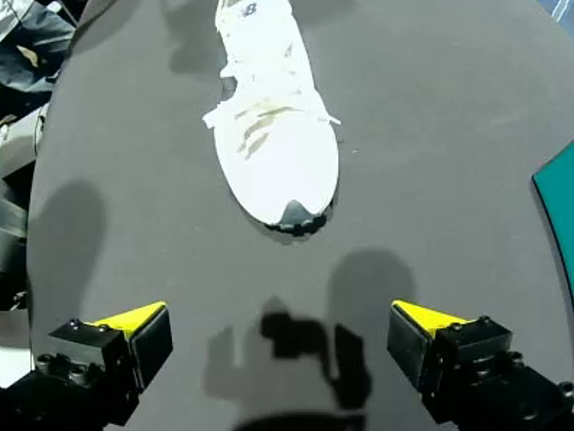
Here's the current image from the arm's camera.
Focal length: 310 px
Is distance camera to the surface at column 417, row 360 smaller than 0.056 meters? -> no
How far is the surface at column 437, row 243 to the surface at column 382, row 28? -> About 29.1 centimeters apart.
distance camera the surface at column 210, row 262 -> Roughly 26.9 centimeters from the viewpoint.
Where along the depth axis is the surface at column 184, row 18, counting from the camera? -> About 39.4 centimeters from the camera.
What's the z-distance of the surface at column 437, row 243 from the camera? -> 25.3 centimeters or so.
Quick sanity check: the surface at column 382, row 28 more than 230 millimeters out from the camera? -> yes
